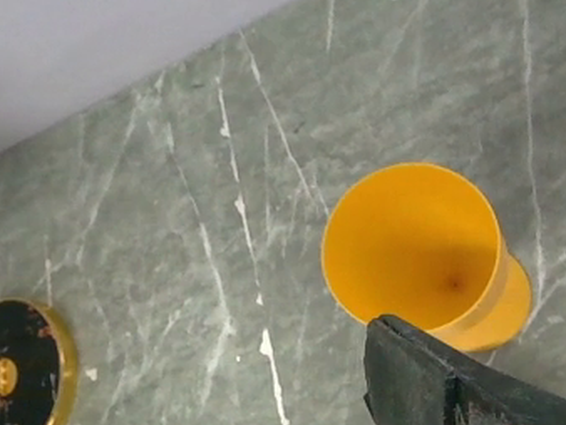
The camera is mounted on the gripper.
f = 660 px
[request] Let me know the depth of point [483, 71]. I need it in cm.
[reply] Somewhere near 49.9 cm.
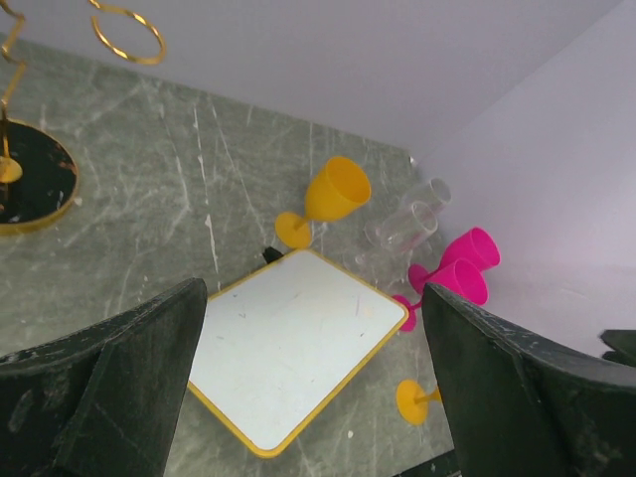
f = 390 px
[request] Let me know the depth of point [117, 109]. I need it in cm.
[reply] Somewhere near 60.2 cm.
